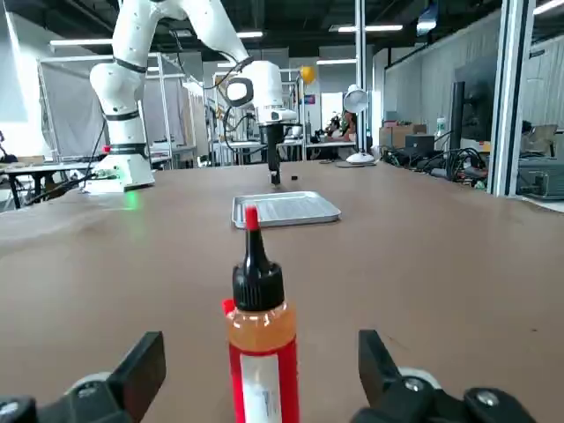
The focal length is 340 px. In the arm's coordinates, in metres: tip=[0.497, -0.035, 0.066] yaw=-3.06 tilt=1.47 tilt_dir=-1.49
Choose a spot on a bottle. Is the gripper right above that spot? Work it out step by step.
Bottle: at (261, 321)
Going straight down, the gripper lands at: (264, 332)
Offset right in the picture: about -0.001 m
Offset up in the picture: about -0.009 m, after correcting for the viewing angle (in raw pixels, the point is above the landing spot)
Picture right, in the arm's axes = (cos(yaw), sin(yaw)) = (cos(-3.06), sin(-3.06)) = (-0.997, -0.082)
Picture up, in the arm's axes = (-sin(yaw), cos(yaw)) = (0.082, -0.997)
Move = offset right * picture right + offset up * picture up = -0.001 * (-0.997, -0.082) + (-0.009) * (0.082, -0.997) = (0.000, 0.009) m
Goal = tip + move = (0.497, -0.035) + (0.000, 0.009) = (0.497, -0.026) m
Length of the move = sqrt(0.000^2 + 0.009^2) = 0.009 m
Lined up (within 0.02 m)? 0.009 < 0.02, so yes
